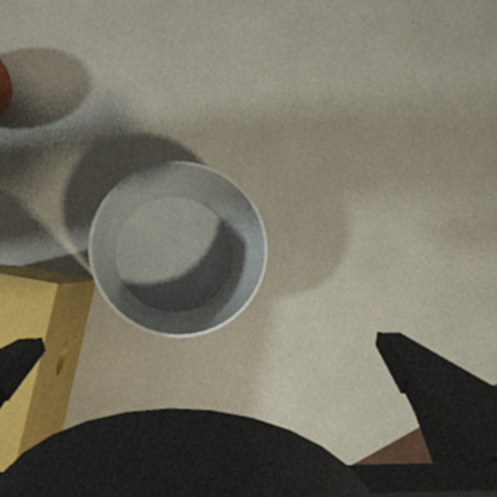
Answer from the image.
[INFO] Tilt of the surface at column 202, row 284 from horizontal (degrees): 0
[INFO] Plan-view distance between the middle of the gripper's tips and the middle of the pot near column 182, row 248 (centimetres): 3.8
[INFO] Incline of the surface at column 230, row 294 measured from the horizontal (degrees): 84
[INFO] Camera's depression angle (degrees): 76
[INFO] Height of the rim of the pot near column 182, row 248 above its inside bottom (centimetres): 8.4
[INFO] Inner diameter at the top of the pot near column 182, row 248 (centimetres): 12.2
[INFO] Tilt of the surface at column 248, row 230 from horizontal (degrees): 85
